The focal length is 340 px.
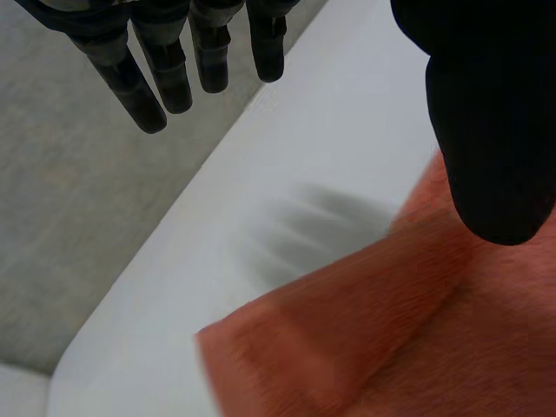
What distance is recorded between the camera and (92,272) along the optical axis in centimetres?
51.7

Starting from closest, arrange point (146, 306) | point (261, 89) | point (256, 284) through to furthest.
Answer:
point (256, 284)
point (146, 306)
point (261, 89)

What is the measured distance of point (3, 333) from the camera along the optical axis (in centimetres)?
47.8

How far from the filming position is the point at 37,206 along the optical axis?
0.463 meters

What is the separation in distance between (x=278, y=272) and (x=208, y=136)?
0.340 metres

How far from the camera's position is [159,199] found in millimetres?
540

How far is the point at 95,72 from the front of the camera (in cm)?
45.7

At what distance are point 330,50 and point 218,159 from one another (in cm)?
22.3

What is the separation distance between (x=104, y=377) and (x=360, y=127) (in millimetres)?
385

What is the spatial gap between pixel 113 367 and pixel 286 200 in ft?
0.888

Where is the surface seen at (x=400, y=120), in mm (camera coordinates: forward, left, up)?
(289, -104, 77)

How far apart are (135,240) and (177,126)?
0.626ft

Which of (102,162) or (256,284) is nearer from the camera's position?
(256,284)

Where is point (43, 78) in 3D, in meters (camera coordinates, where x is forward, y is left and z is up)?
(0.432, 0.302, 0.170)

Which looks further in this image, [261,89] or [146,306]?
[261,89]

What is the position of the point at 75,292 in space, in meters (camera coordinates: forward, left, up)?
(0.510, 0.307, -0.122)

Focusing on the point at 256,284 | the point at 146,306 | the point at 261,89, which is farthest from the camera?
the point at 261,89

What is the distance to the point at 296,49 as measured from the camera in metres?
0.566

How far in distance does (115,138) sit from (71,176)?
3.14 inches

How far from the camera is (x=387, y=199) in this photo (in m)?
0.249

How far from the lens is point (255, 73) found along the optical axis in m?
0.563

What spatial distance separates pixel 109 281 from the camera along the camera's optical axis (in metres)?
0.530

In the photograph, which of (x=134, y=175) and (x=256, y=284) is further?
(x=134, y=175)
